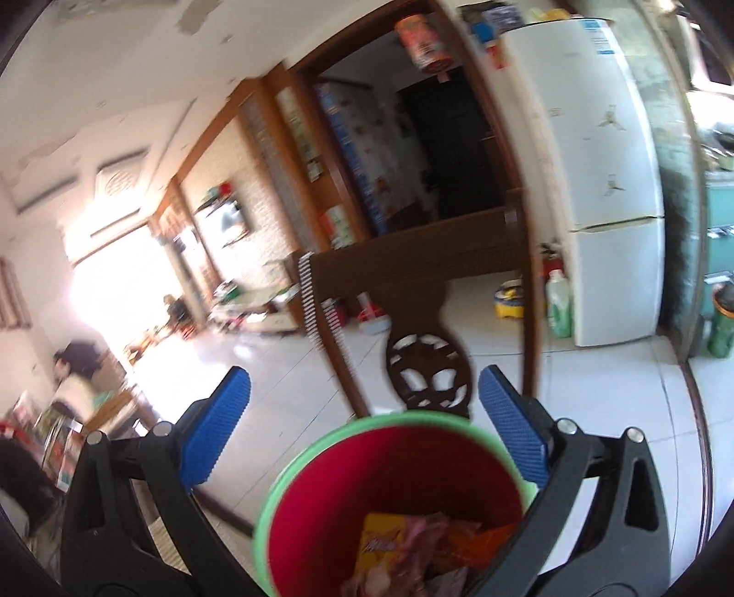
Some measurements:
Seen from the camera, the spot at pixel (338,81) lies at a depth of 210.5 centimeters.
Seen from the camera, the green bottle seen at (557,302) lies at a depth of 115.8 centimeters.
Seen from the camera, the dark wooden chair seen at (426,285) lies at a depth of 40.0 centimeters.
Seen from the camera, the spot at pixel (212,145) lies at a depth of 249.0 centimeters.
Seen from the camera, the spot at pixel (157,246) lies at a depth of 403.0 centimeters.
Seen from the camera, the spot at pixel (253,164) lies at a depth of 223.9 centimeters.
